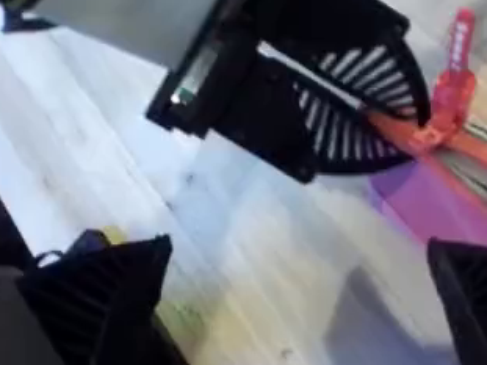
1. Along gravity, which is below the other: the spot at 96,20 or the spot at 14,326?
The spot at 96,20
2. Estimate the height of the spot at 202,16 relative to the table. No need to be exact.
18 cm
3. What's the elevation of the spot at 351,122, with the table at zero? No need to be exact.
10 cm
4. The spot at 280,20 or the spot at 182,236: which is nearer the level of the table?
The spot at 182,236
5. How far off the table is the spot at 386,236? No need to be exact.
0 cm
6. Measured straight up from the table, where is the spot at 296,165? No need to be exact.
12 cm
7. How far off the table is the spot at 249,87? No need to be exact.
15 cm
